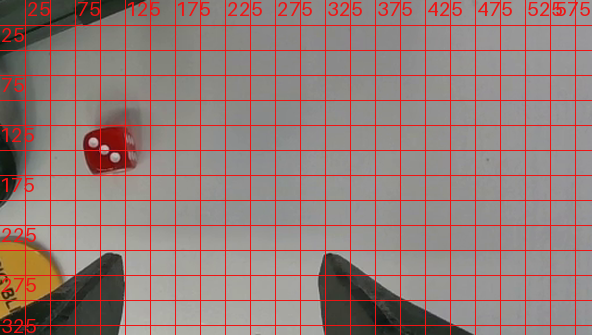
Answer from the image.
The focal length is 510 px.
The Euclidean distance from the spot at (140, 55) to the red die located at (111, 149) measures 0.046 m.
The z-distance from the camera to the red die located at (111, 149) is 0.194 m.
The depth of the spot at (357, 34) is 0.222 m.
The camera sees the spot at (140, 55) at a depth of 0.214 m.
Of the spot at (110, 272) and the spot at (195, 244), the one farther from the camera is the spot at (195, 244).
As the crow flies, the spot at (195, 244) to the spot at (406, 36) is 0.125 m.
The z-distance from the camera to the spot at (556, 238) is 0.223 m.
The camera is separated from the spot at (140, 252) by 0.209 m.
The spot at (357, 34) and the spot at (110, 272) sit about 0.149 m from each other.
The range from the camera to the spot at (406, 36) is 0.223 m.
